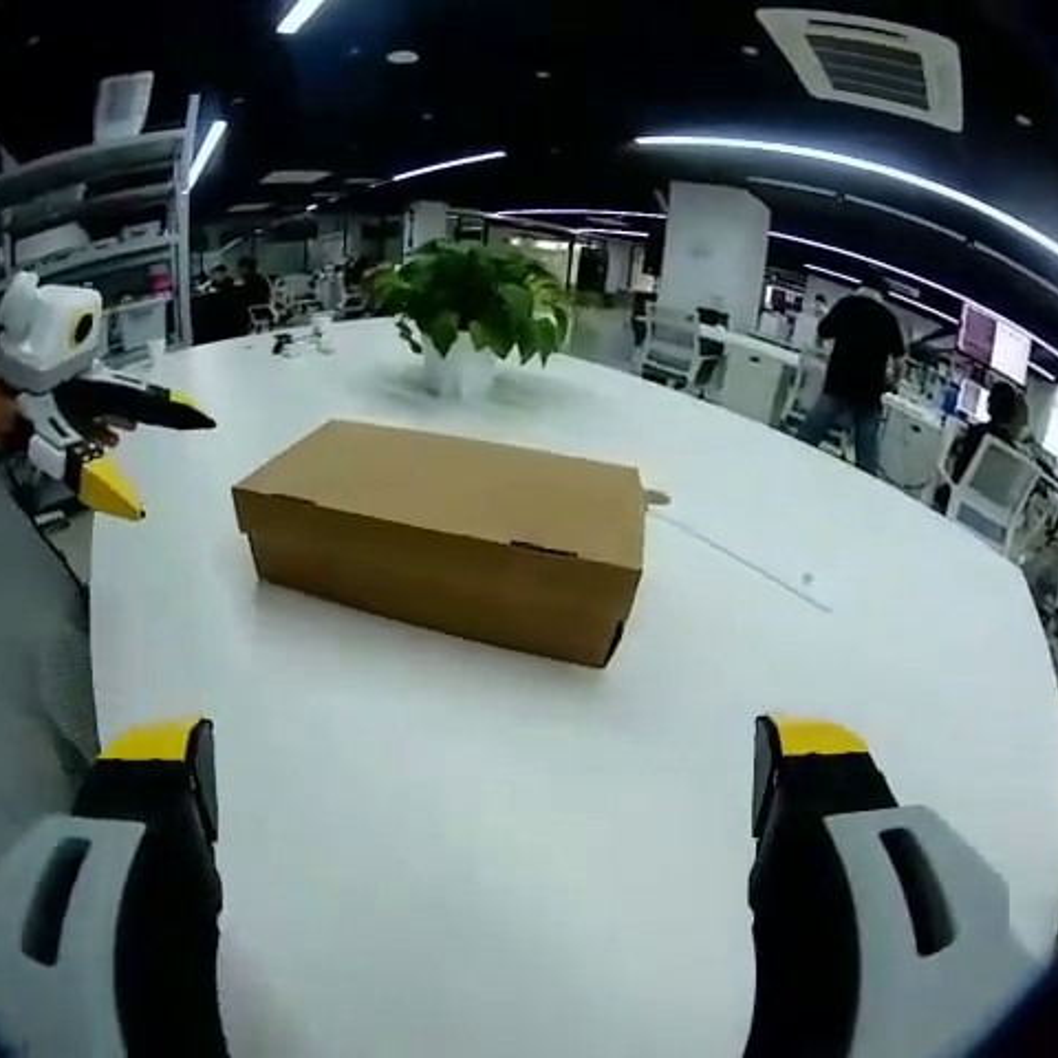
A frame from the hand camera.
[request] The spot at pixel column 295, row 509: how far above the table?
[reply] Its height is 8.4 centimetres.
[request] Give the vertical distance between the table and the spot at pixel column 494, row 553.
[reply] Its height is 8.2 centimetres.
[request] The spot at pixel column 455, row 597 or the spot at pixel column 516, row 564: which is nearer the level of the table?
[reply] The spot at pixel column 455, row 597 is lower.
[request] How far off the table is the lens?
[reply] The camera is at 24.5 centimetres.
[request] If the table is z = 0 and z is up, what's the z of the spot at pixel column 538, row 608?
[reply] Its height is 4.5 centimetres.
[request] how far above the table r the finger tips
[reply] I'd estimate 13.2 centimetres.
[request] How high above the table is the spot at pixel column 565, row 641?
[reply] It's 1.9 centimetres up.
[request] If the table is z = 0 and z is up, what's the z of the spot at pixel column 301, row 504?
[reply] It's 8.9 centimetres up.
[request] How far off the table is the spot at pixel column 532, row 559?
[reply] Its height is 8.4 centimetres.
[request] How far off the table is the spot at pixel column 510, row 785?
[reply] Its height is 0.0 centimetres.
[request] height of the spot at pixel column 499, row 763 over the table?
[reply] Its height is 0.0 centimetres.
